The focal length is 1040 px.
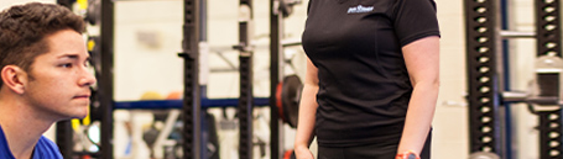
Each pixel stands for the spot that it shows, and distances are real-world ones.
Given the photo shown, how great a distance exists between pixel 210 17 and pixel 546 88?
3465 mm

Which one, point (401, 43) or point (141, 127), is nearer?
point (401, 43)

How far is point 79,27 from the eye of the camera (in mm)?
1735

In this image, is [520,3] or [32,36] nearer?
[32,36]

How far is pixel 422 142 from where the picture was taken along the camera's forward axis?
2.17 metres

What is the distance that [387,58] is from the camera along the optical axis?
2224mm

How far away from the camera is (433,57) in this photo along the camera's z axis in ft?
7.24

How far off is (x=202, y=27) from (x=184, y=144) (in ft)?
5.46

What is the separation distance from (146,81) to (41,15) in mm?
5707

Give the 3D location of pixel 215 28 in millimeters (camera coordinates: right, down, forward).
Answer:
(-418, -324, 6657)

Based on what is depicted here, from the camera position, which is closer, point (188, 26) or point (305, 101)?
point (305, 101)

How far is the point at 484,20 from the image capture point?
281 cm

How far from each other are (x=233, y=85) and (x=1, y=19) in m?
4.93

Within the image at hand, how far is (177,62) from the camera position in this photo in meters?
7.63

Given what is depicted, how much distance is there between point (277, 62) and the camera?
462 cm

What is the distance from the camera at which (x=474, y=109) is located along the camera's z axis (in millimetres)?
2814

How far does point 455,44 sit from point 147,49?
9.94ft

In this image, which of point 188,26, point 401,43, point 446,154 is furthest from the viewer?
point 446,154

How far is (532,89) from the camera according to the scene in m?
3.10

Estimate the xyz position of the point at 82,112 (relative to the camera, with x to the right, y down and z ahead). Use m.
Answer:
(-0.33, 0.06, 1.70)

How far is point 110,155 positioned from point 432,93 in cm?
247

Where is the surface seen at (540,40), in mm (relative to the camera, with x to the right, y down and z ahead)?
(737, -114, 3133)

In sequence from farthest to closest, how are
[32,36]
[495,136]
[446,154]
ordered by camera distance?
[446,154] → [495,136] → [32,36]
